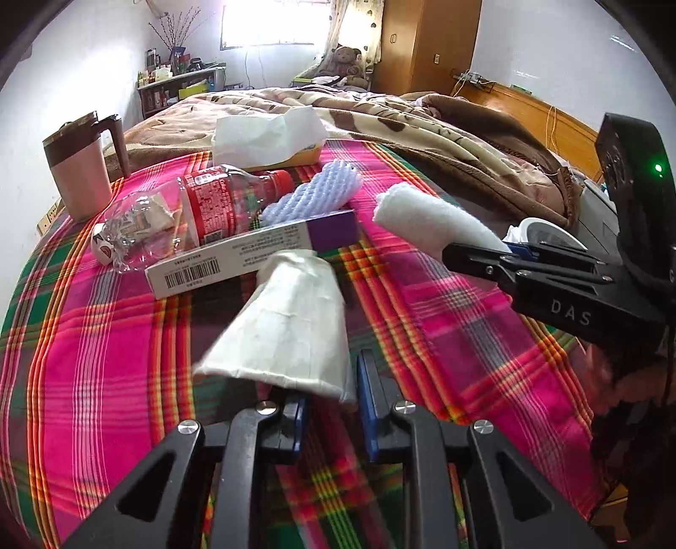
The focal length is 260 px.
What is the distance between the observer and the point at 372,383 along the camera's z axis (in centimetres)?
9.2

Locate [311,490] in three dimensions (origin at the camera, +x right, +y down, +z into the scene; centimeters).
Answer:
(-1.1, 9.3, 9.6)

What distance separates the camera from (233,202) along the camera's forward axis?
163mm

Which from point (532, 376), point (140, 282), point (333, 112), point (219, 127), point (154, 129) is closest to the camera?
point (532, 376)

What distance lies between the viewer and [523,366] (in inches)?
5.71

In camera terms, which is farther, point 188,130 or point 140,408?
point 188,130

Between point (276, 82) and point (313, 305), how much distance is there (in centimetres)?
265.2

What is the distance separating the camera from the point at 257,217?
184 mm

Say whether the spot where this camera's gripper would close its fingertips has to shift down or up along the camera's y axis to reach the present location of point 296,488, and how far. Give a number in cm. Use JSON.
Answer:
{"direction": "down", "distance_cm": 5.7}

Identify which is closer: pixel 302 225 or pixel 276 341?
pixel 276 341

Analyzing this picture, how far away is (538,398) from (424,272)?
13.1 centimetres

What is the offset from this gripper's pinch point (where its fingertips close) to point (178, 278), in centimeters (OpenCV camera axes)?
(-9.2, -4.3, 0.4)

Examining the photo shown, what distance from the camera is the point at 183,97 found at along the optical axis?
1.388m

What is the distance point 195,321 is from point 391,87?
239.7cm

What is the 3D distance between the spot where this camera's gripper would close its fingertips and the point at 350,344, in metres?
0.023

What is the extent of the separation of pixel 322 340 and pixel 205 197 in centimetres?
12.5

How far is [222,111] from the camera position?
73.5 centimetres

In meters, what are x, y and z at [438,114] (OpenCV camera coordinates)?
(0.486, -0.830, 0.935)

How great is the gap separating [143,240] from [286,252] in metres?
0.140

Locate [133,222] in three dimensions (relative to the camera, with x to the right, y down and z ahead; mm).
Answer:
(-173, -60, 170)

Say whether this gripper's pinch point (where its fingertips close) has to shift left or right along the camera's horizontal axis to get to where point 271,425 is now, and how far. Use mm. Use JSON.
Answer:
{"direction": "left", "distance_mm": 19}

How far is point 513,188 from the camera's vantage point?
1.930 feet

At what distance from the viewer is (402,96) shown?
4.836 ft

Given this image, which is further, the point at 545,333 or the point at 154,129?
the point at 154,129

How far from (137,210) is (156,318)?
107 mm

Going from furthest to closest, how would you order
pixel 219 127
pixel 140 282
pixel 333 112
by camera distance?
pixel 333 112, pixel 219 127, pixel 140 282

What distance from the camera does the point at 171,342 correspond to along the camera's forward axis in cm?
13.5
